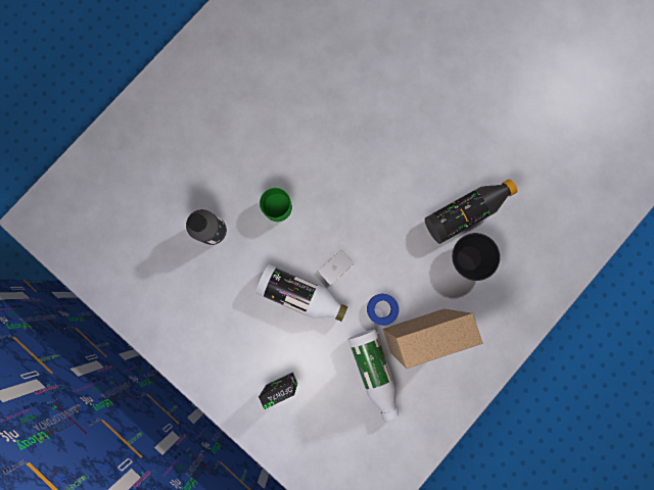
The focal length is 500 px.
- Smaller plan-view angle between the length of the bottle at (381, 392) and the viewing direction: 20 deg
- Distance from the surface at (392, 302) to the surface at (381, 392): 16.1 centimetres
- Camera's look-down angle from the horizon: 85 deg
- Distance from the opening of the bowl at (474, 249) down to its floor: 4.3 centimetres
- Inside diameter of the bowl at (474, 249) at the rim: 8.1 centimetres
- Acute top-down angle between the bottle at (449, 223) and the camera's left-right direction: 29 deg
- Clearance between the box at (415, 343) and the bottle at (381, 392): 1.4 centimetres
